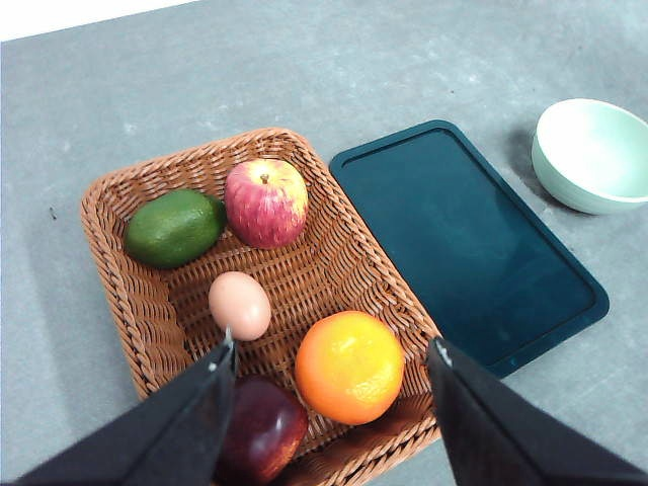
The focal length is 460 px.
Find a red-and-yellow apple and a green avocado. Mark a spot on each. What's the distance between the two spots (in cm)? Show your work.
Red-and-yellow apple: at (265, 201), depth: about 36.3 cm
Green avocado: at (174, 228), depth: about 36.3 cm
Gap in the image plane: about 7.5 cm
Depth gap = 36.3 - 36.3 = 0.0 cm
Straight-line distance = sqrt(gap in the image plane^2 + depth gap^2) = sqrt(7.5^2 + 0.0^2) = 7.5 cm
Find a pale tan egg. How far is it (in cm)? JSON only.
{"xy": [241, 306], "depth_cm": 34.5}
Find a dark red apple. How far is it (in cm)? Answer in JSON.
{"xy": [265, 430], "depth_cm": 28.1}
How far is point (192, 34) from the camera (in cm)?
59.9
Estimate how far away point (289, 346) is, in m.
0.37
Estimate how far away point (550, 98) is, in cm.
59.3
